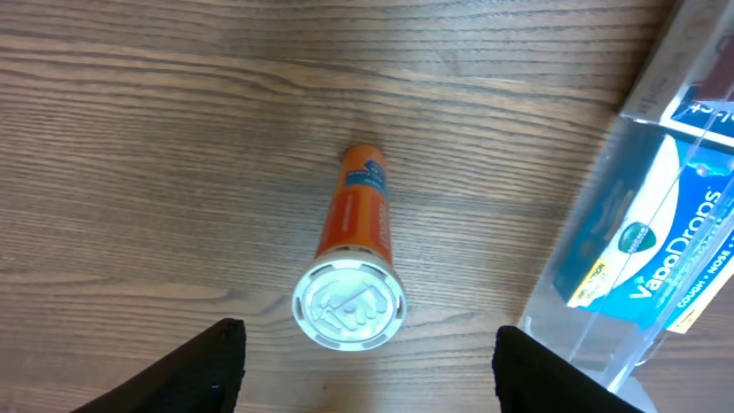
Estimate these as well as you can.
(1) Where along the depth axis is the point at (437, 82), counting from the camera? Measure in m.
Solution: roughly 0.212 metres
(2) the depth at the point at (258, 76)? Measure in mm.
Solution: roughly 214 millimetres
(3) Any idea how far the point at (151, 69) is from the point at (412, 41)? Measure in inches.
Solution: roughly 5.9 inches
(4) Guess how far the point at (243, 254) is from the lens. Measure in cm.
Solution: roughly 26.3 centimetres
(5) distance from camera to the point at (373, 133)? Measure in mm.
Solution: roughly 226 millimetres
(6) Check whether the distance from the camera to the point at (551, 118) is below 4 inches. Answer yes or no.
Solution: no
